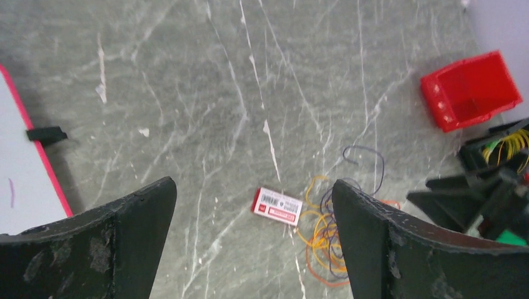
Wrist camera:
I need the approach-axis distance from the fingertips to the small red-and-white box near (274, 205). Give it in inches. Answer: 4.1 inches.
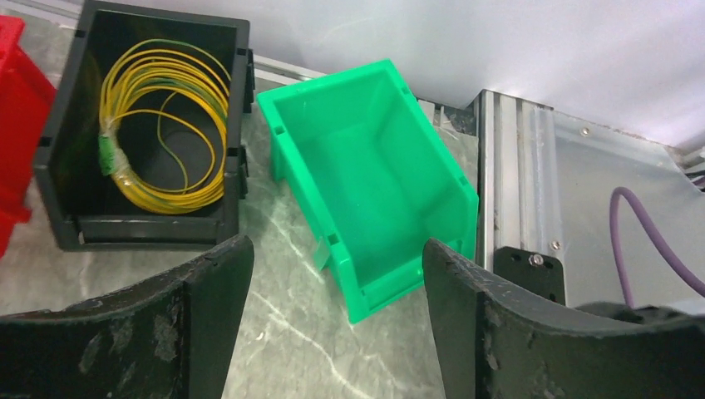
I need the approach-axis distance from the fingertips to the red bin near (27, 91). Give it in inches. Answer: 5.7 inches.
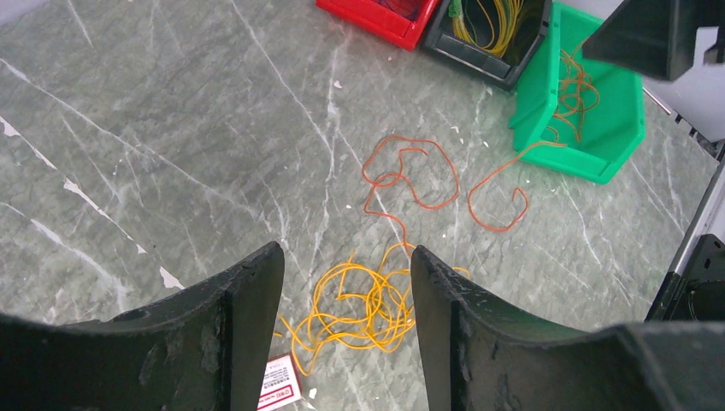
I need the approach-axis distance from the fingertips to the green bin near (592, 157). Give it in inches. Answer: 9.0 inches.
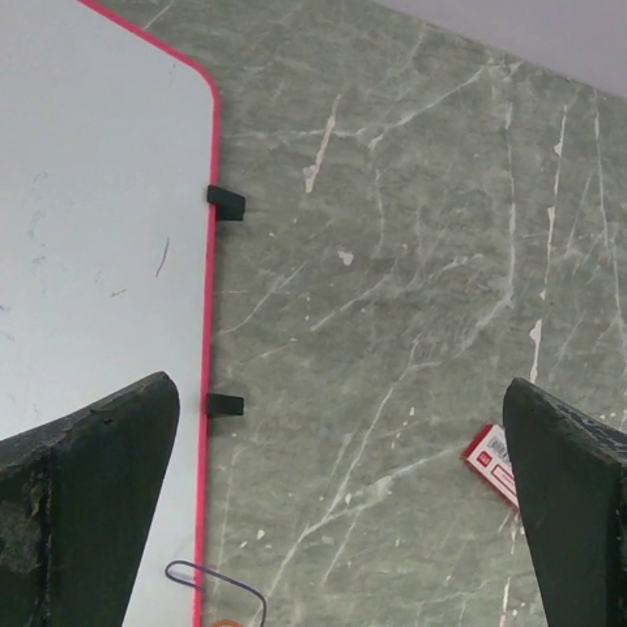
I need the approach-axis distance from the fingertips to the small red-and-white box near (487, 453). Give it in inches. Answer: 4.5 inches.
